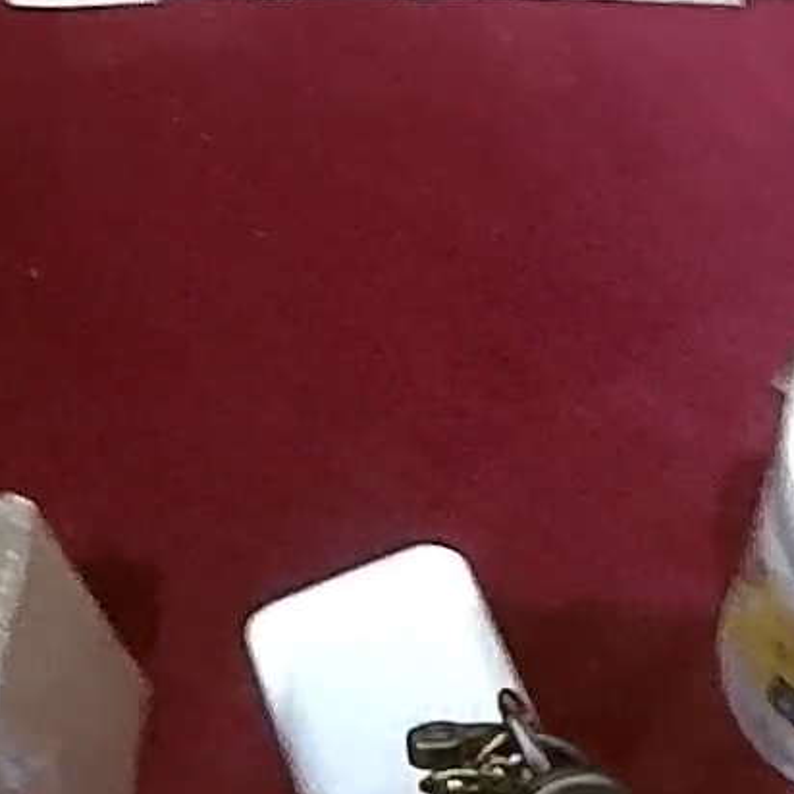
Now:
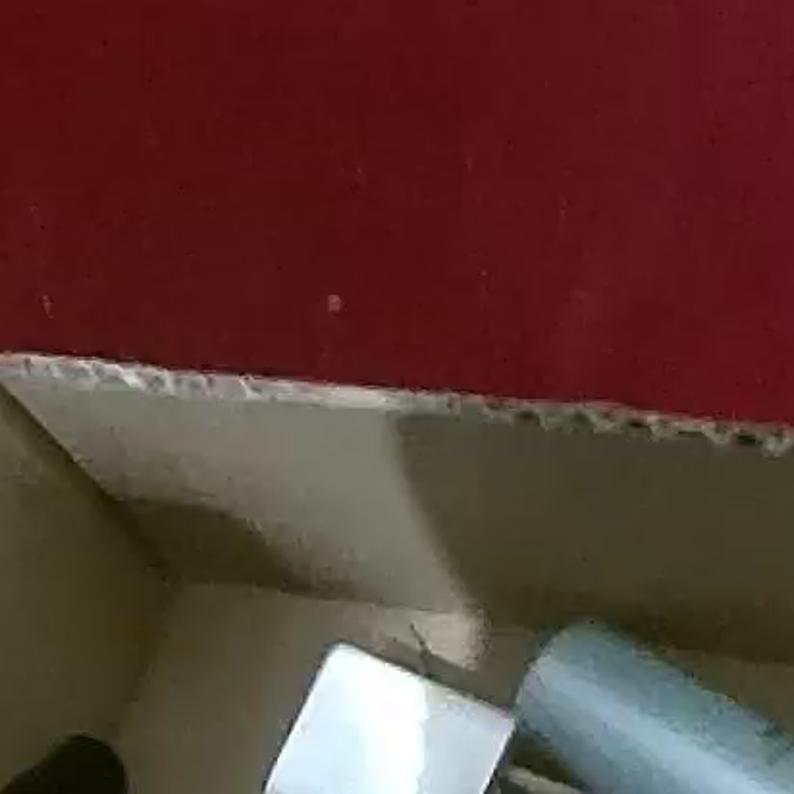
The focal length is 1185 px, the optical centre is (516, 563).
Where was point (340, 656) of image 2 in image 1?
out of view
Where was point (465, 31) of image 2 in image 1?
out of view
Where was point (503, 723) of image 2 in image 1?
out of view
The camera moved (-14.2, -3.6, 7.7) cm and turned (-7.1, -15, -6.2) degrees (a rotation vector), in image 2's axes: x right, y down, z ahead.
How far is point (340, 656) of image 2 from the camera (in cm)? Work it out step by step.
Same point in image 1: out of view, so can't triangulate
Depth by eye: about 16.6 cm
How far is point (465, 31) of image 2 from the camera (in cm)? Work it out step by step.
Same point in image 1: out of view, so can't triangulate
Depth by eye: about 26.0 cm
